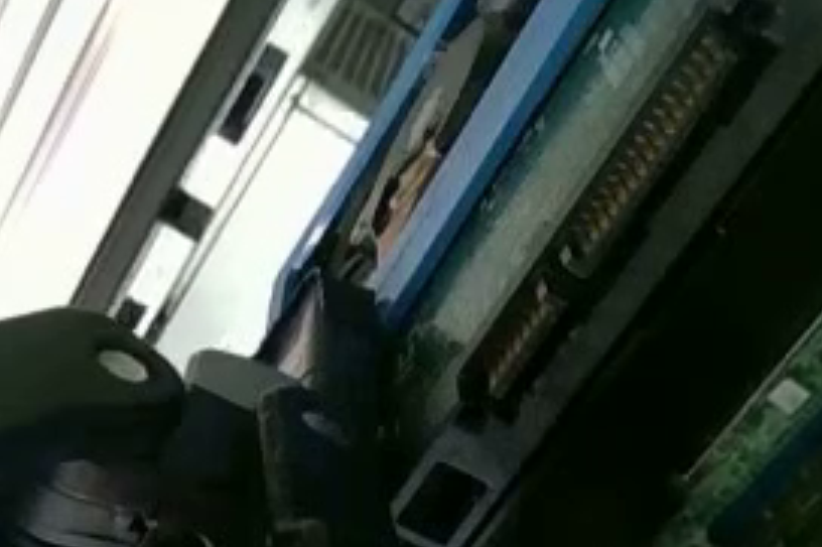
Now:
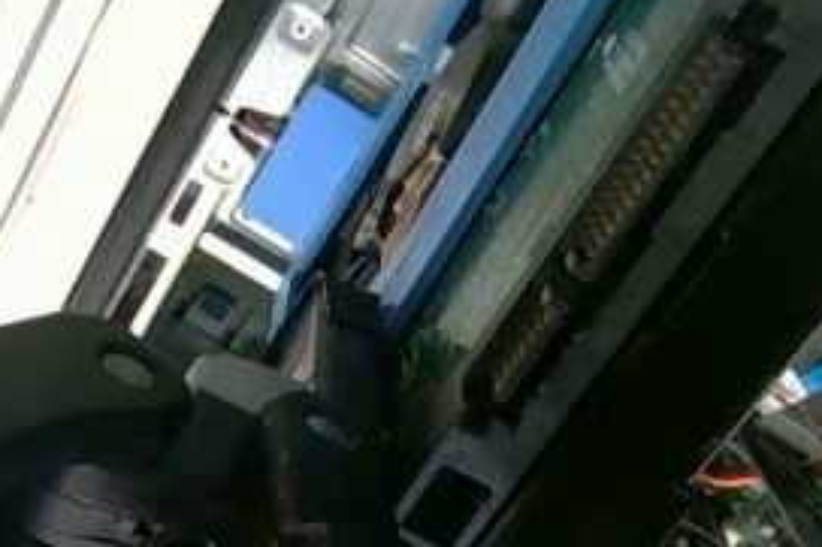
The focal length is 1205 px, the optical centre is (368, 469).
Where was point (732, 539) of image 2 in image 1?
out of view
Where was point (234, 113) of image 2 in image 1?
out of view
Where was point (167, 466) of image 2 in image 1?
on the gripper
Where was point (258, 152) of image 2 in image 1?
out of view
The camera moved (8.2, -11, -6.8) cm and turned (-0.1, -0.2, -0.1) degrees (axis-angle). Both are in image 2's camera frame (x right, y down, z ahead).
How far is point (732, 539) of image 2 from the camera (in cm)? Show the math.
Match in image 1: out of view, so can't triangulate
Estimated depth ≈ 48.8 cm
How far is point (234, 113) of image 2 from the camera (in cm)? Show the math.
Match in image 1: out of view, so can't triangulate
Estimated depth ≈ 29.1 cm
